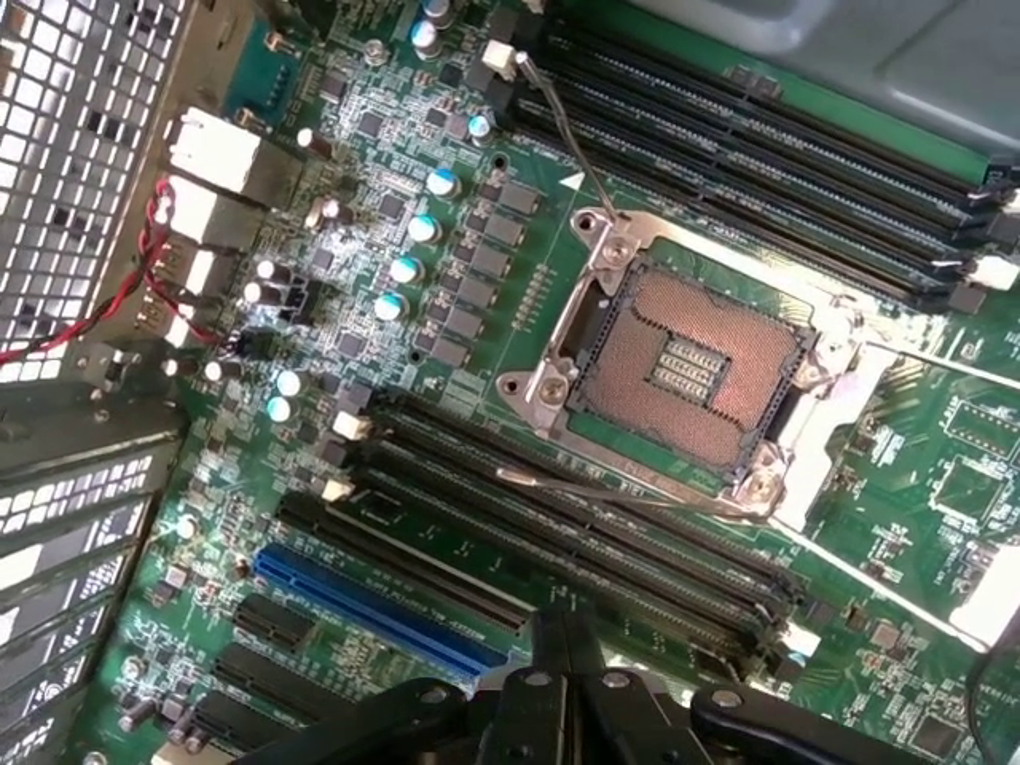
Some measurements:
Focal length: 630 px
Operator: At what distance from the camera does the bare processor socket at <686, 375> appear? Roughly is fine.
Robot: 0.20 m
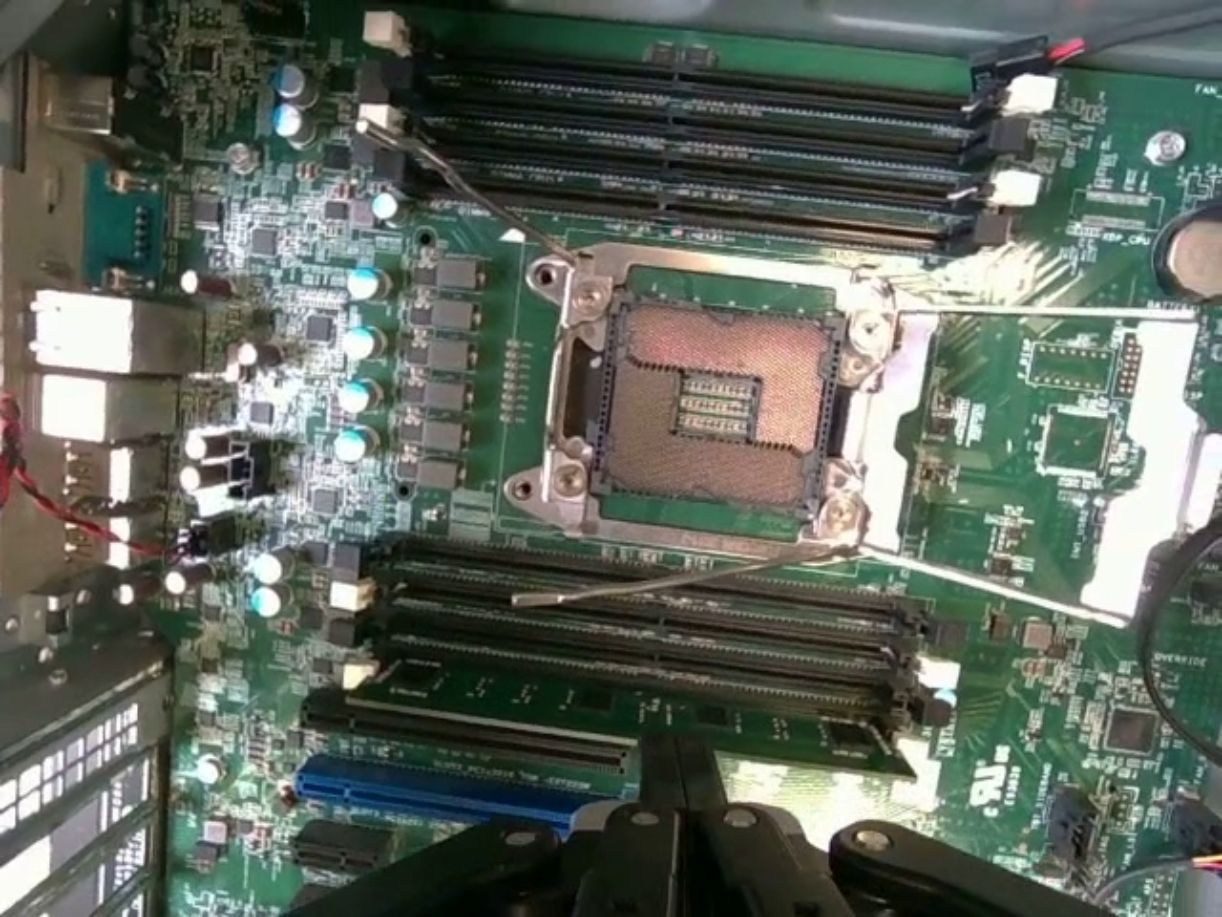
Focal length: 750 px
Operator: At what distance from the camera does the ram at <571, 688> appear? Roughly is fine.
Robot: 0.20 m
